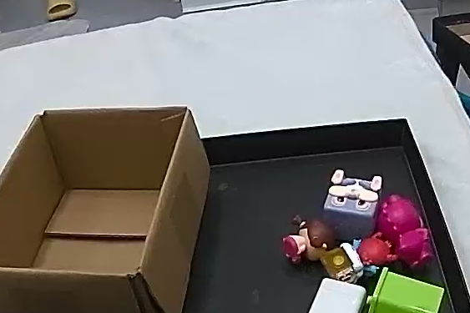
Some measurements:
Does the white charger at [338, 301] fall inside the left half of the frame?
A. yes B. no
B.
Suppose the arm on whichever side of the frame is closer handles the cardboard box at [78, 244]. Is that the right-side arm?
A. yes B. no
B.
